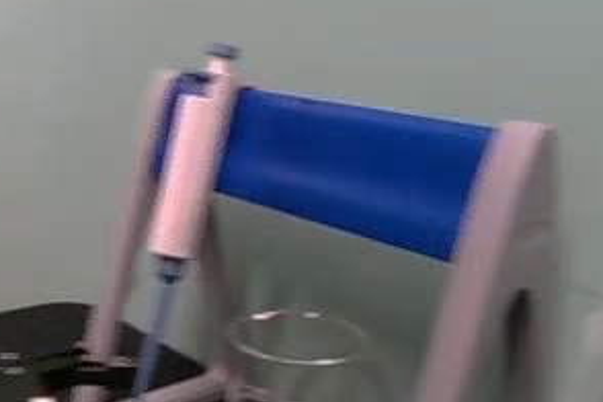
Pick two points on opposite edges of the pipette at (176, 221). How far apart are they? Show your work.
Actual span ≈ 3.4 cm
Edge pixels: (152, 216), (205, 227)
Span in the image = √((205 − 152)² + (227 − 216)²) = 54 px
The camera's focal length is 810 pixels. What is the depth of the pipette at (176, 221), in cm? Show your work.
Distance = focal length × actual span / span in the image = 810 × 3.4 / 54 = 51.0 cm
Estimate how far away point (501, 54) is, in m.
0.469
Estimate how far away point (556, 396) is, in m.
0.487
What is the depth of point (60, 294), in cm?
96.2
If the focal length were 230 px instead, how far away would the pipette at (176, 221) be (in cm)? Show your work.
Distance = focal length × actual span / span in the image = 230 × 3.4 / 54 = 14.5 cm
